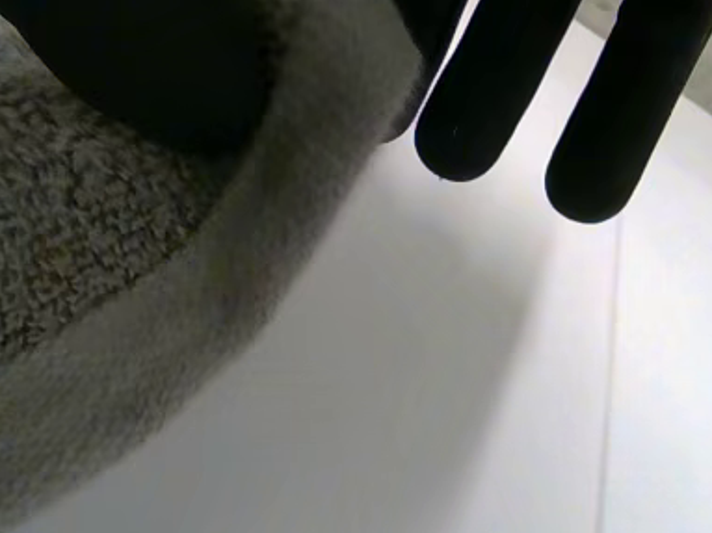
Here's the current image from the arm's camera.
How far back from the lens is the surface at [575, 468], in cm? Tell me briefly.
It's about 15.1 cm away.
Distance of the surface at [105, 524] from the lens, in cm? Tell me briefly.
Estimated at 9.9 cm.
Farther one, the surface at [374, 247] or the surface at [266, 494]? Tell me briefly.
The surface at [374, 247], I'd say.
